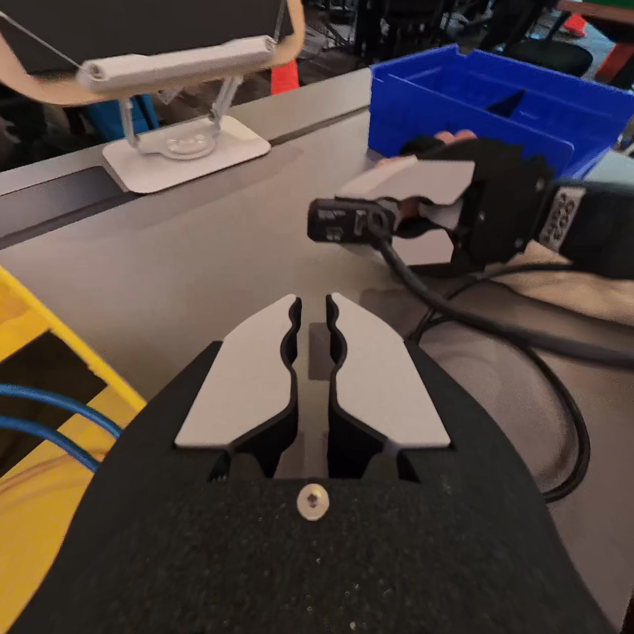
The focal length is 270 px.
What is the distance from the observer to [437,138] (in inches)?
7.42

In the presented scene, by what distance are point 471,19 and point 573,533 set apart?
516.8 cm

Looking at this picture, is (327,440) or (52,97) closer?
(327,440)

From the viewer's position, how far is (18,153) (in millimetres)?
1582

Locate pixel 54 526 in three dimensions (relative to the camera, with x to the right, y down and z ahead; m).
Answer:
(-0.167, 0.134, 0.169)

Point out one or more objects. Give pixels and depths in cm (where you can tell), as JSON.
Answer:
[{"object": "yellow bin", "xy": [41, 487], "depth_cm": 18.0}, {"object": "black cord", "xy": [408, 274]}, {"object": "small black switch", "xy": [346, 225], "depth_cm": 16.0}, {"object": "blue bin", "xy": [480, 113], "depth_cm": 30.2}, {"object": "white stand", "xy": [185, 151], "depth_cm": 41.0}]

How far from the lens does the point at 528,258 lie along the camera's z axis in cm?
29.8

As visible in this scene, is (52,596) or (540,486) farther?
(540,486)

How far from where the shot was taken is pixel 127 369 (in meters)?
0.230

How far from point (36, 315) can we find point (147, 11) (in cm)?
31.0

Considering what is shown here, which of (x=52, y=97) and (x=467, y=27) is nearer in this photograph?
(x=52, y=97)

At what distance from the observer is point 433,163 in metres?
0.172

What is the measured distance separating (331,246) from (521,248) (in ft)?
0.608

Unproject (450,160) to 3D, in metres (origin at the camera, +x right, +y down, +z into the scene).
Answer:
(0.087, -0.102, 0.173)

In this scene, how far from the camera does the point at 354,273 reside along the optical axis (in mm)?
299

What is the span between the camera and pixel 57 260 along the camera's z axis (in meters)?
0.295

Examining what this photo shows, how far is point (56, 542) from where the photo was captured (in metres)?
0.165

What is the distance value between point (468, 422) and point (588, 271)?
146 mm
